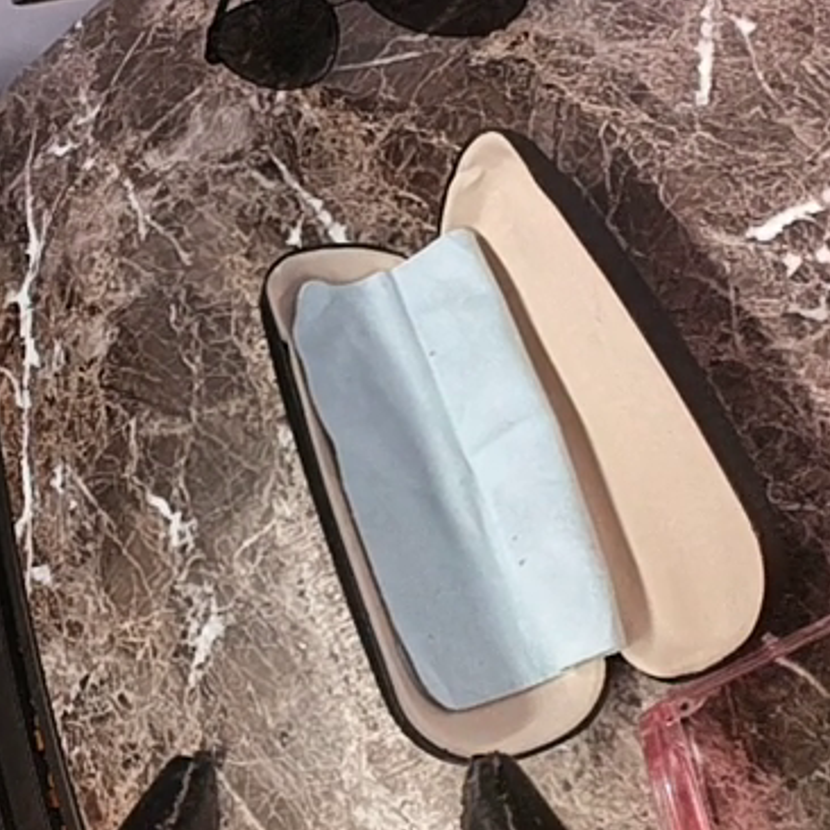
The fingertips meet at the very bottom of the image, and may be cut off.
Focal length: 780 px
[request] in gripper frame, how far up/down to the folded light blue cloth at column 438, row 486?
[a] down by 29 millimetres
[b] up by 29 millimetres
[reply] a
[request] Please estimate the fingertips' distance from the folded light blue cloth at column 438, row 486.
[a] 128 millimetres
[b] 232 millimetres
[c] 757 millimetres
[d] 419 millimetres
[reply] a
